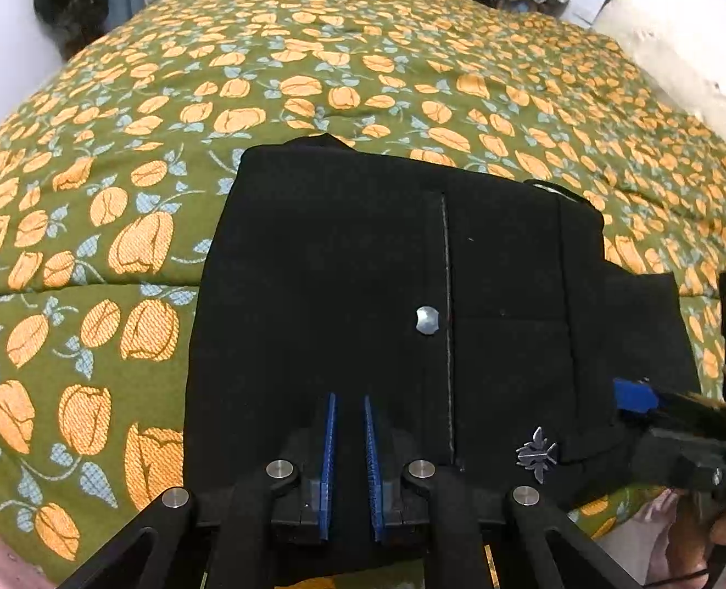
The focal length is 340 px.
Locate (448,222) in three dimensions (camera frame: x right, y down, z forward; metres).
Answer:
(0.048, -0.040, 0.182)

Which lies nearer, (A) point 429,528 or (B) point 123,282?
(A) point 429,528

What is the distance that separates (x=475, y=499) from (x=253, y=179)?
0.595ft

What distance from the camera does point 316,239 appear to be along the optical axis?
16.5cm

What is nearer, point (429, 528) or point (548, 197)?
point (429, 528)

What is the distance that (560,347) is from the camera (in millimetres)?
170

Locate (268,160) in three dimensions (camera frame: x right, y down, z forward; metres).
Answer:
(-0.054, -0.080, 0.183)

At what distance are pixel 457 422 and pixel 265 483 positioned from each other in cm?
9.8

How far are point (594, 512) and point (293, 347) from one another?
204mm

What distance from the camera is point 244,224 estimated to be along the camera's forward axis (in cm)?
16.2

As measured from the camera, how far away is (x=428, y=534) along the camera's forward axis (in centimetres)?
6.1

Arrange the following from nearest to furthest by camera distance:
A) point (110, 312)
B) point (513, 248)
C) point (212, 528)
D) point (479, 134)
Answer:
point (212, 528)
point (110, 312)
point (513, 248)
point (479, 134)

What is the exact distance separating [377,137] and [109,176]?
0.229 meters

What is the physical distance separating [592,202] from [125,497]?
480mm

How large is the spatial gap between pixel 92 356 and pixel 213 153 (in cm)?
16.5

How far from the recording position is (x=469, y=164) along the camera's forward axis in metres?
0.277

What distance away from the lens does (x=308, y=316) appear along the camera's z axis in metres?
0.148

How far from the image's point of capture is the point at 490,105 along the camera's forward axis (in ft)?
1.188

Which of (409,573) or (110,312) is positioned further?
(110,312)

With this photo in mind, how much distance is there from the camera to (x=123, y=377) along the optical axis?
12.6cm

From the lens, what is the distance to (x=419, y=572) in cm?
11.8

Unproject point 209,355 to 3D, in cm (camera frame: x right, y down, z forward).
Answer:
(-6.4, 2.5, 12.9)

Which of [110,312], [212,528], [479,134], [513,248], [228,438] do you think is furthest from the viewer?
[479,134]
